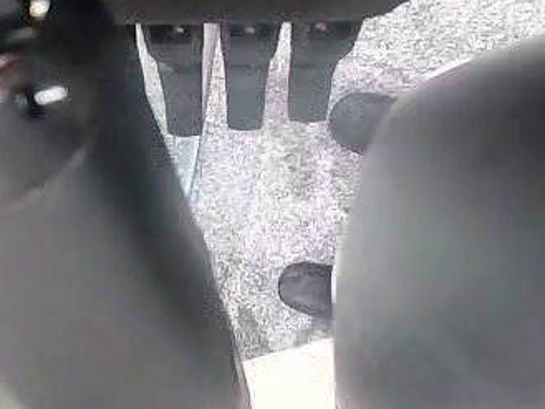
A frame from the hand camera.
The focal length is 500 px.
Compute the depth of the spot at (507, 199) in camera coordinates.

From the viewpoint of this photo, the spot at (507, 199) is 10.7 cm away.

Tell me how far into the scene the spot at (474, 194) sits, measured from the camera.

The camera sees the spot at (474, 194) at a depth of 11.2 cm.

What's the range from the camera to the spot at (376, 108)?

The depth at the spot at (376, 108) is 60.9 cm.

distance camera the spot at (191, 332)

Along the camera's viewing axis, the spot at (191, 332) is 8.3 cm out.

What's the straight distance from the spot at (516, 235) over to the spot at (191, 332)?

Between the spot at (516, 235) and the spot at (191, 332), the distance is 6.3 cm.

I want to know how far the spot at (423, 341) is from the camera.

As far as I can tell, the spot at (423, 341) is 9.7 cm from the camera.

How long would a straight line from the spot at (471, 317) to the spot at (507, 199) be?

Taking depth into account, the spot at (471, 317) and the spot at (507, 199) are 2.6 cm apart.

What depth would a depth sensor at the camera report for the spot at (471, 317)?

As far as I can tell, the spot at (471, 317) is 9.6 cm from the camera.

